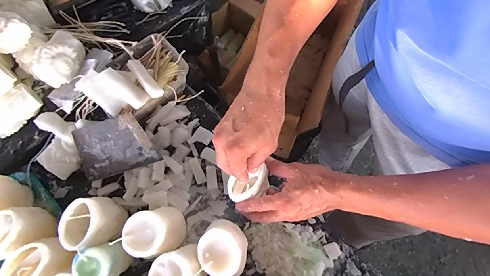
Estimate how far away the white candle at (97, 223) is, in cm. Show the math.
Edges: (59, 221), (126, 221)
Physical size ≈ 10.6 cm
Size in pixels = 126 − 59 = 67 px
Focal length ≈ 290 px
Depth = focal length × physical size / size in pixels = 290 × 10.6 / 67 = 45.9 cm
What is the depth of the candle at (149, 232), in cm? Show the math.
Edges: (122, 232), (186, 232)
Physical size ≈ 9.9 cm
Size in pixels = 186 − 122 = 64 px
Depth = focal length × physical size / size in pixels = 290 × 9.9 / 64 = 44.9 cm
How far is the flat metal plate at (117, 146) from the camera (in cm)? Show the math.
Edges: (79, 157), (147, 135)
Physical size ≈ 12.5 cm
Size in pixels = √((147 − 79)² + (157 − 135)²) = 71 px
Depth = focal length × physical size / size in pixels = 290 × 12.5 / 71 = 51.1 cm
